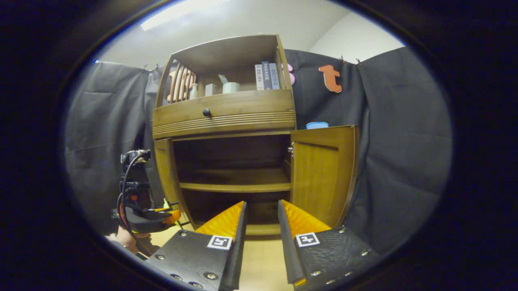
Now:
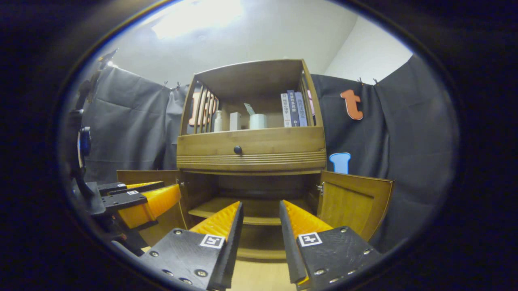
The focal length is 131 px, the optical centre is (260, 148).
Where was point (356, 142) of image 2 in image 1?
[334, 113]
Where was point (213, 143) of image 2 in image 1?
[185, 110]
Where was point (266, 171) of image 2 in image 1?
[235, 131]
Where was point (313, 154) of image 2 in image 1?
[281, 115]
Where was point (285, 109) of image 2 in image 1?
[258, 78]
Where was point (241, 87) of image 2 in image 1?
[217, 61]
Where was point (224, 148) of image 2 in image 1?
[195, 113]
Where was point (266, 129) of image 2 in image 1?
[235, 93]
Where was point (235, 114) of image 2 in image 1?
[210, 86]
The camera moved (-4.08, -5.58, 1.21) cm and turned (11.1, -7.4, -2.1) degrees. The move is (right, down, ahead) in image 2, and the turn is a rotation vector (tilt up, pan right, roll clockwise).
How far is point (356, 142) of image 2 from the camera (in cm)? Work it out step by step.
In image 1: (334, 113)
Lens distortion: too large to triangulate
Depth ≈ 68.5 cm
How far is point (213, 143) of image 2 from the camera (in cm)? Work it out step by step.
In image 1: (185, 110)
Lens distortion: too large to triangulate
Depth ≈ 39.4 cm
